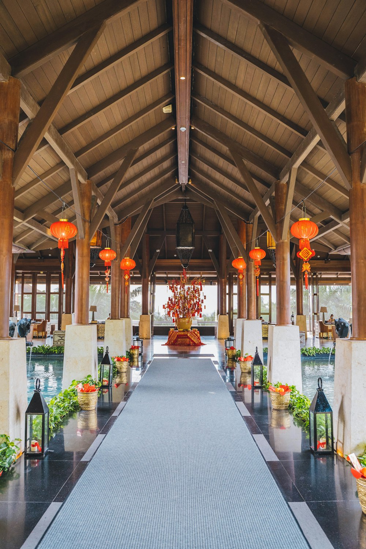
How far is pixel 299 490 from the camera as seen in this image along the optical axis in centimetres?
317

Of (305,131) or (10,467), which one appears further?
(305,131)

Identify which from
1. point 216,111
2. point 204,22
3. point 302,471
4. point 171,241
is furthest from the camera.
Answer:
point 171,241

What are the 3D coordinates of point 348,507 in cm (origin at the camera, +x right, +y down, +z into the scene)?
(126, 177, 290)

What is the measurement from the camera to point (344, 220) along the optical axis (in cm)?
828

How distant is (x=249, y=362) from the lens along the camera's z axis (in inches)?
340

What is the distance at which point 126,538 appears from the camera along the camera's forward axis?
251cm

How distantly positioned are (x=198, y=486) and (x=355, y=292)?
2405 mm

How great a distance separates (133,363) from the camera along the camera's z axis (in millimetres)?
9961

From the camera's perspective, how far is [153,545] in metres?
2.43

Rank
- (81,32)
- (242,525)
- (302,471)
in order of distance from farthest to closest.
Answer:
(81,32), (302,471), (242,525)

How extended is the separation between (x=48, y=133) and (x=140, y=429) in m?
4.44

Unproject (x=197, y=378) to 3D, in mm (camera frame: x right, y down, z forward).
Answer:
(294, 2177, 7965)

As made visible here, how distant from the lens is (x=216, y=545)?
2.44 meters

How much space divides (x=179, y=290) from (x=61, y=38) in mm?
9879

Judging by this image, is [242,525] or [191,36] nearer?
[242,525]

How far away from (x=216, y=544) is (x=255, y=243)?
9650 millimetres

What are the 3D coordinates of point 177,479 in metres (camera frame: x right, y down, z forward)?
(-0.05, 1.82, 3.40)

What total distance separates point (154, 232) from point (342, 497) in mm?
14840

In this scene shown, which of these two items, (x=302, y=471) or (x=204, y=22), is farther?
(x=204, y=22)

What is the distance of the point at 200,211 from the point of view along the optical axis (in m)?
16.8

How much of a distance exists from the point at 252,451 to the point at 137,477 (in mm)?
1291

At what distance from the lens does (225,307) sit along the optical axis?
56.1 ft
